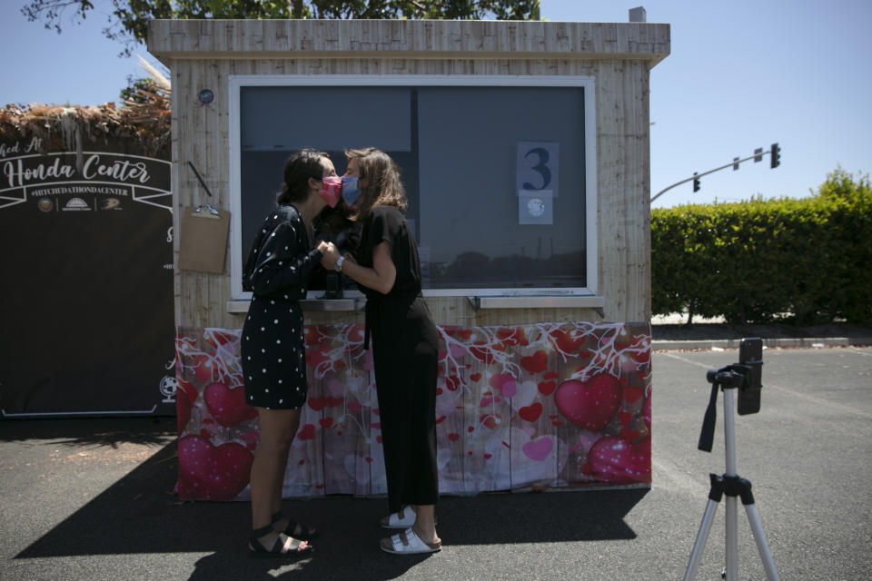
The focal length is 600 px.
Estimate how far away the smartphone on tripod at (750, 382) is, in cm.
221.3
